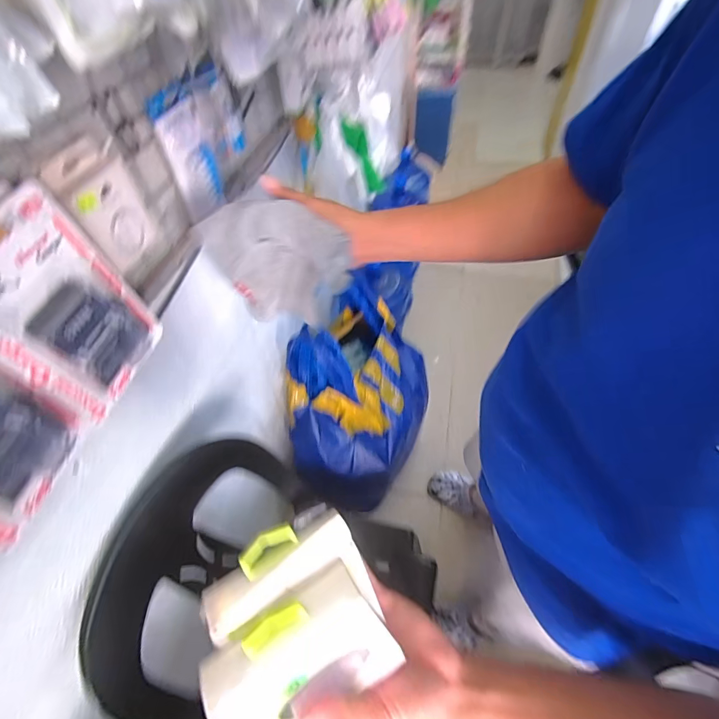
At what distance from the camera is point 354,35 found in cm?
79.2

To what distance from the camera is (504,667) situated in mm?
313

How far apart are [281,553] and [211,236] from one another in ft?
1.168

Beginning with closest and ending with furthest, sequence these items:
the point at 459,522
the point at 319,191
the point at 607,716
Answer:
the point at 607,716 → the point at 319,191 → the point at 459,522

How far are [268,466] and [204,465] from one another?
0.126 meters

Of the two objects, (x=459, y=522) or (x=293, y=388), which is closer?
(x=293, y=388)

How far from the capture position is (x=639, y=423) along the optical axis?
0.199 m

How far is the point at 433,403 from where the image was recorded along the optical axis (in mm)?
1476

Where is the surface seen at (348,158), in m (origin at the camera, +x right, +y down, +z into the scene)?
(-0.028, -0.493, 0.958)

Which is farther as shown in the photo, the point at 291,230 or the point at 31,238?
the point at 291,230

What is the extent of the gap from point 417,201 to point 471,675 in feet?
6.190

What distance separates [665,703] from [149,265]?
2.238 ft

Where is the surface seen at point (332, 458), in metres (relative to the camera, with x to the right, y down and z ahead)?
(-0.073, 0.265, 1.050)

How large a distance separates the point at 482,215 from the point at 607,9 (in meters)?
2.151

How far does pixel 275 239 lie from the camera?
459mm

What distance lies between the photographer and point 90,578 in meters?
0.512

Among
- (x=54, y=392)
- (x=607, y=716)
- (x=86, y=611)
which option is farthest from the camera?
(x=86, y=611)

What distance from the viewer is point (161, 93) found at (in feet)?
1.583

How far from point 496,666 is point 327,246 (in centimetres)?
43.5

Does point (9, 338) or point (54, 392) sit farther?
point (54, 392)

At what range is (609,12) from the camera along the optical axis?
5.674 ft

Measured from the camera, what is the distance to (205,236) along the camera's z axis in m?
0.448

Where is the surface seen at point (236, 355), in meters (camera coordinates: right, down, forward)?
(-0.245, -0.008, 0.778)
